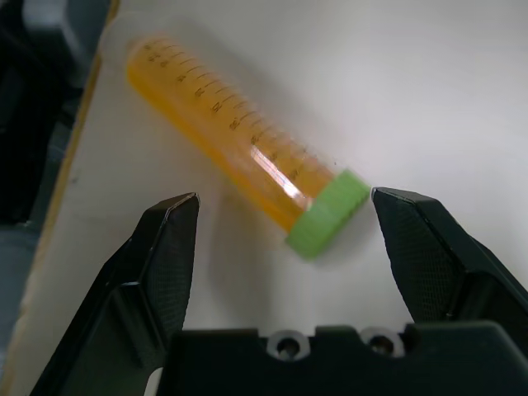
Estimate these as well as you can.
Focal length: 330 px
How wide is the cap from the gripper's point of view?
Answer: 12 mm
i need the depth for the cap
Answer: 103 mm
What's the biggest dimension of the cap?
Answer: 31 mm
